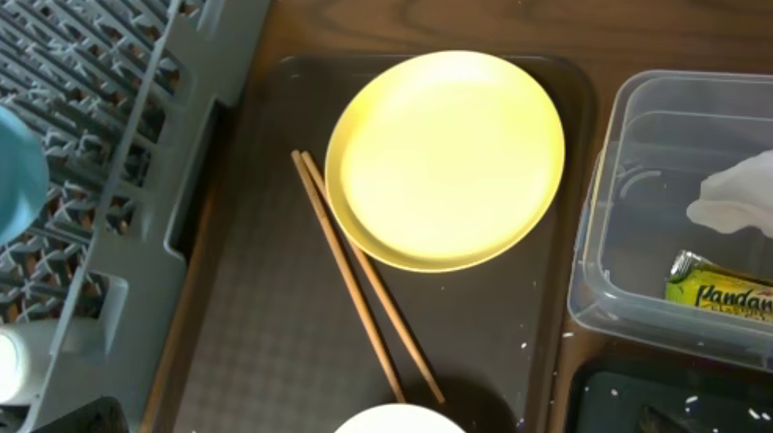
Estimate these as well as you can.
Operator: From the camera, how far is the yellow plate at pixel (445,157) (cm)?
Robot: It's 41.1 cm away.
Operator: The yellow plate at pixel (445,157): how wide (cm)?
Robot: 18.4 cm, roughly.
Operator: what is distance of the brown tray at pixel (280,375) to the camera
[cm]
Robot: Roughly 40.7 cm.
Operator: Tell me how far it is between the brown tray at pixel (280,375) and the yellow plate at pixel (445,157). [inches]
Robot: Straight line: 8.6 in.
